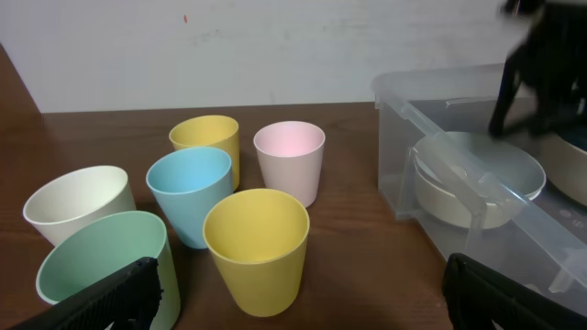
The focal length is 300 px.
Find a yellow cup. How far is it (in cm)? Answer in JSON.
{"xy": [258, 221], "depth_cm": 25.2}
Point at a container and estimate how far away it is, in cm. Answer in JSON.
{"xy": [433, 102], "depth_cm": 33.8}
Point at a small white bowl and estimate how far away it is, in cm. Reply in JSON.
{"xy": [508, 160], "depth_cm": 30.4}
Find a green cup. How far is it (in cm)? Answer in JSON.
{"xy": [125, 237], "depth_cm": 23.3}
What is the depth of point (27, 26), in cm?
51.2
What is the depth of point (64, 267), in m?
0.203
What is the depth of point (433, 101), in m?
0.337
